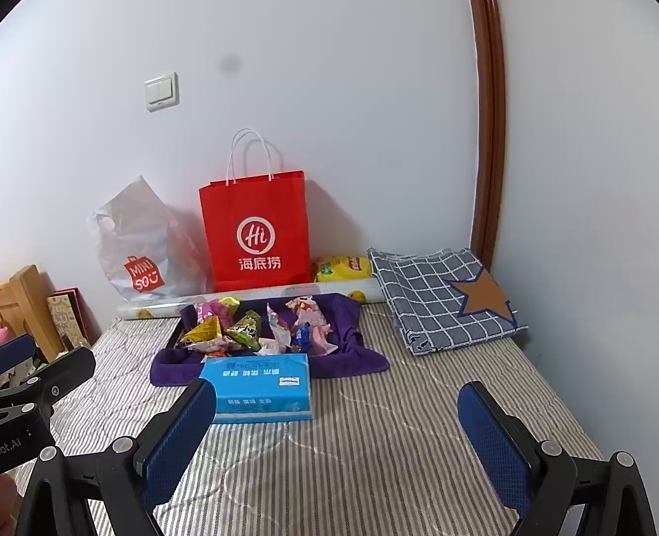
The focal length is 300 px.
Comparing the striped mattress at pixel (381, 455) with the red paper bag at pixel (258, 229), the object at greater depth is the red paper bag.
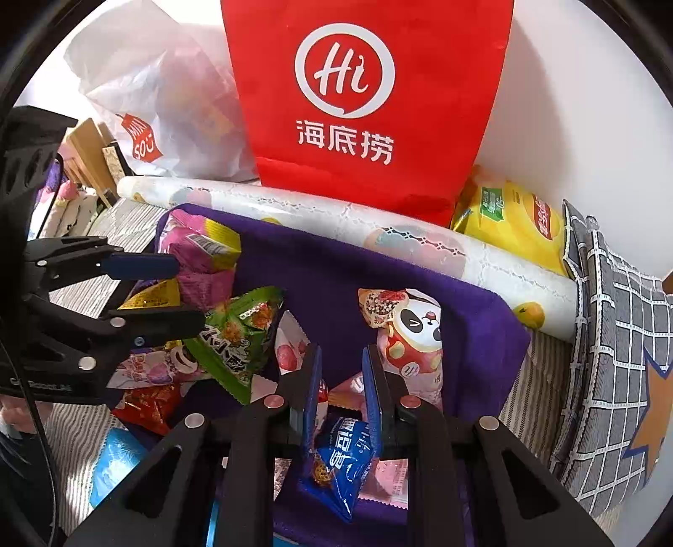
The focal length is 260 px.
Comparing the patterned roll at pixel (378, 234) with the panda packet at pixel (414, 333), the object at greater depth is the patterned roll.
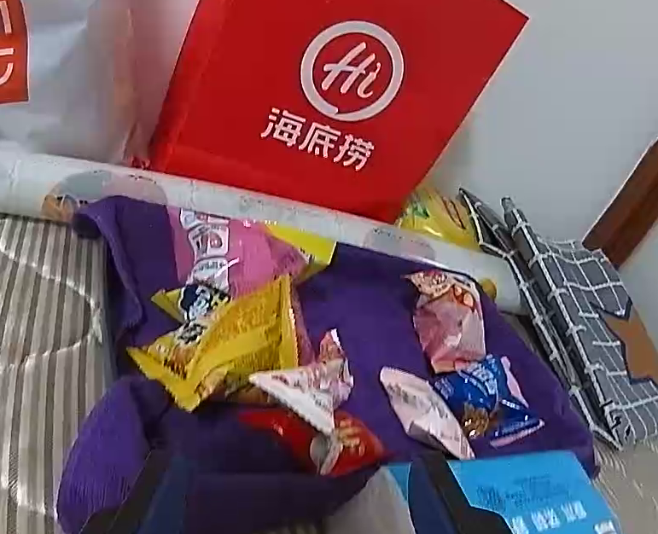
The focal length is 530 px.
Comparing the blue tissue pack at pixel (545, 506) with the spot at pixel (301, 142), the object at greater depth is the spot at pixel (301, 142).
